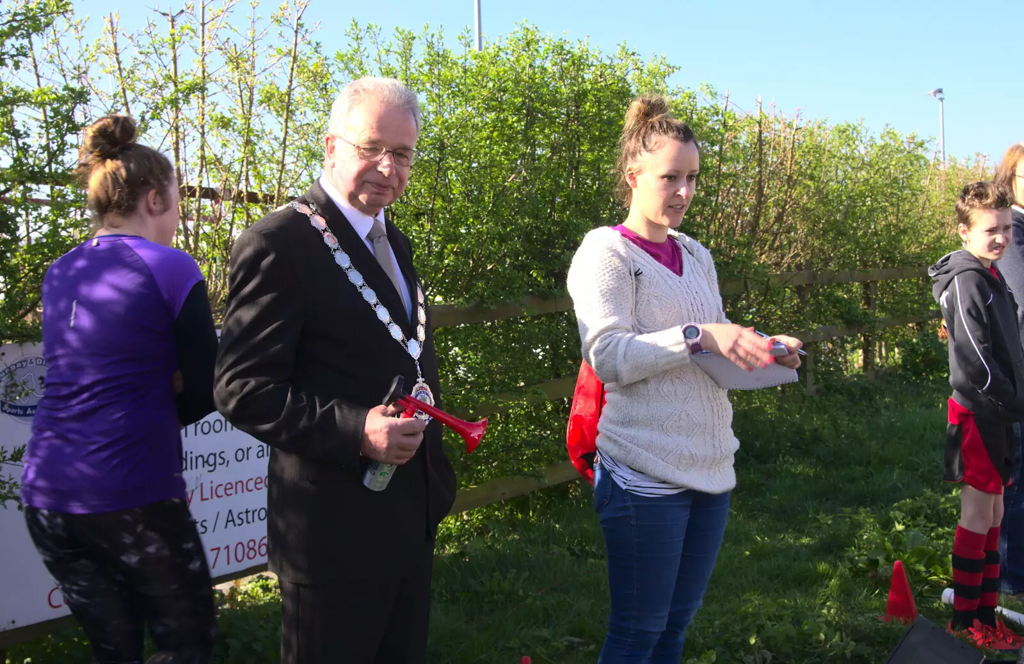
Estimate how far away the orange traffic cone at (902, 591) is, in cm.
396.9
